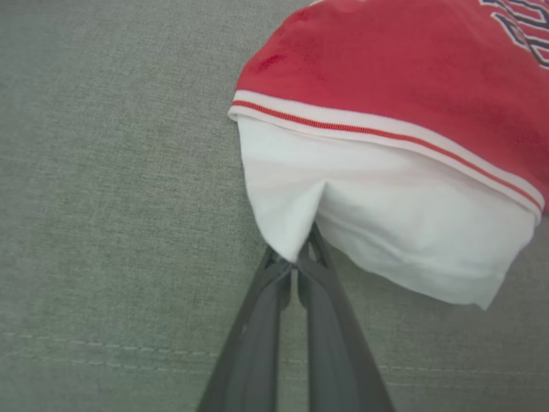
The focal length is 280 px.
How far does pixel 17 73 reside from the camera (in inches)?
5.64

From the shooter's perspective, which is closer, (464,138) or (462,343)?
(462,343)

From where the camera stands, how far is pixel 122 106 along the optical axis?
142 mm

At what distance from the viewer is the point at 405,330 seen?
12.0cm

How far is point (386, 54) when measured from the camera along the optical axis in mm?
152

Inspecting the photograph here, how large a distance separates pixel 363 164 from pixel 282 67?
0.074 m

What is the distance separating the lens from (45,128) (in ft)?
0.431

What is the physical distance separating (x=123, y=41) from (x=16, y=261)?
0.129 m

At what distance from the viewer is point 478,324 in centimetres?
12.3

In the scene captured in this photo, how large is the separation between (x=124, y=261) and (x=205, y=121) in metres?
0.076

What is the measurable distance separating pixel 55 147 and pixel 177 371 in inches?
4.39

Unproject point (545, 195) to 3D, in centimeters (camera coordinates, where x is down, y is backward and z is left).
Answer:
(-0.6, -14.6, -15.5)

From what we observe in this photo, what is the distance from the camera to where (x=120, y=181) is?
0.414 feet

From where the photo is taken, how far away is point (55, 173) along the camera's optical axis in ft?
0.407

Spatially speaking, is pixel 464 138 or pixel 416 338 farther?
pixel 464 138

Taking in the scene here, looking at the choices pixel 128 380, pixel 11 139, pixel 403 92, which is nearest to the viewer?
pixel 128 380

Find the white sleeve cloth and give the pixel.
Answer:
(393, 229)

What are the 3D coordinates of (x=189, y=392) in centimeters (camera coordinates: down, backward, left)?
(7.4, -10.7, 3.4)
